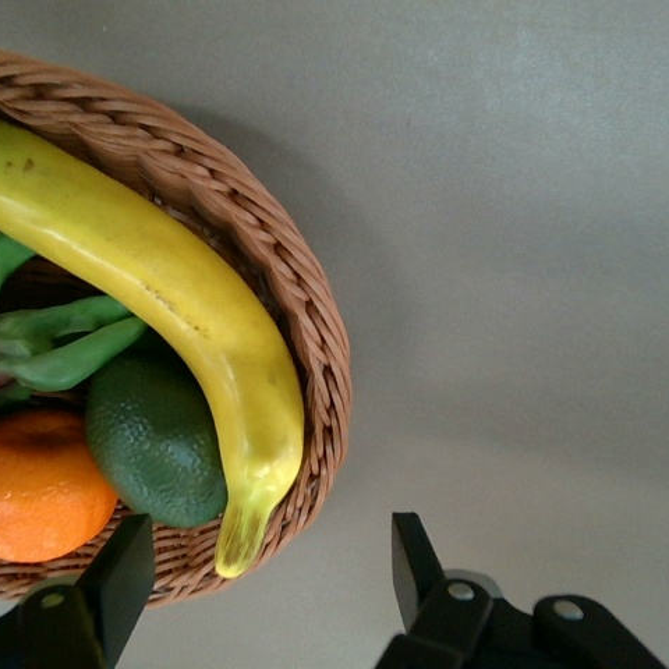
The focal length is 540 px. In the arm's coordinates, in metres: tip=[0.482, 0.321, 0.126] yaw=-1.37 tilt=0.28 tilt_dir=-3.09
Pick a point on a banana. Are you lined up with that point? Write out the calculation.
Banana: at (145, 287)
Where the gripper would land: (283, 439)
Offset right in the picture ≈ -0.050 m
Offset up in the picture ≈ 0.058 m
Picture right, in the arm's axes = (cos(yaw), sin(yaw)) = (cos(-1.37), sin(-1.37)) = (0.199, -0.980)
Picture up, in the arm's axes = (-sin(yaw), cos(yaw)) = (0.980, 0.199)
Move = offset right × picture right + offset up × picture up = -0.050 × (0.199, -0.980) + 0.058 × (0.980, 0.199) = (0.047, 0.061) m
Target = tip + move = (0.482, 0.321) + (0.047, 0.061) = (0.529, 0.382) m
Length of the move = √(0.047² + 0.061²) = 0.077 m
Lined up (within 0.02 m)? 0.077 ≥ 0.02, so no
